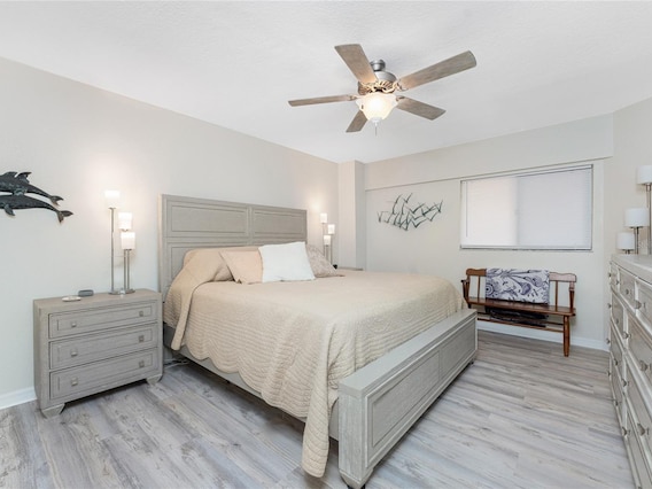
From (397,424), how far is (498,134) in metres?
3.60

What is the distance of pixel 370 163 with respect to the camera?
514cm

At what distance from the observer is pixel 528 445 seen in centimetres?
183

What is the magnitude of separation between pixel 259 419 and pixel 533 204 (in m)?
3.83

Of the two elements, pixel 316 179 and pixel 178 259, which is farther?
pixel 316 179

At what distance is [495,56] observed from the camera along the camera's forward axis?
7.25ft

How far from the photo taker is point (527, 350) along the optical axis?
11.2 feet

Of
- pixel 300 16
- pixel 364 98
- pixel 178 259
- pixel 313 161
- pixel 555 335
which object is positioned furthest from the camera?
pixel 313 161

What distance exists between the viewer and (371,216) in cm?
523

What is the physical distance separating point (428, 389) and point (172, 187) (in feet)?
9.33

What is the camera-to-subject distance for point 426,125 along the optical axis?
3513 mm

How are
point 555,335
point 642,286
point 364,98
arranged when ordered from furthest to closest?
1. point 555,335
2. point 364,98
3. point 642,286

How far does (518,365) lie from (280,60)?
330 cm

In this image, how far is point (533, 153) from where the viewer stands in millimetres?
3741

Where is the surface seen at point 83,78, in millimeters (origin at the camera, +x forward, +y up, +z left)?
(2363, 1317, 1933)

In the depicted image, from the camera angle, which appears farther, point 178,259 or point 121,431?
point 178,259

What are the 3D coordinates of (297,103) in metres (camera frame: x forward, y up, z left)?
(2.16, 0.98, 0.20)

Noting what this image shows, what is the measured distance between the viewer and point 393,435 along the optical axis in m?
1.65

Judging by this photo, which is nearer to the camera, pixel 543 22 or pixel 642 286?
pixel 642 286

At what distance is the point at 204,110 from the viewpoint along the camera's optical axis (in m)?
3.01

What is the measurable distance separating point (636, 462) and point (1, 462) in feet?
10.1

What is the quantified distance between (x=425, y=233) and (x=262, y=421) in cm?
348

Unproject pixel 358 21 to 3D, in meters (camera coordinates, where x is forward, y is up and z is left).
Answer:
(1.81, 1.29, -0.18)
